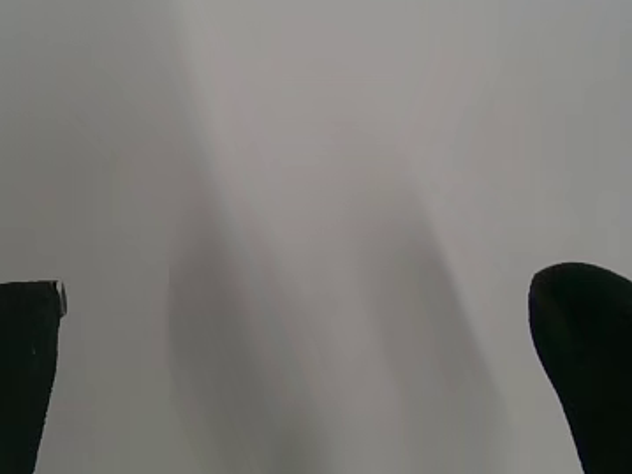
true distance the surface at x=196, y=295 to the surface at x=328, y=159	4.8cm
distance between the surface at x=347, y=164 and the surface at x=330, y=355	5.0cm
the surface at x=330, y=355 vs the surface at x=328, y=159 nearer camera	the surface at x=330, y=355
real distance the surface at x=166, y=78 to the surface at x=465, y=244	8.7cm
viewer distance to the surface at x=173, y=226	15.5cm
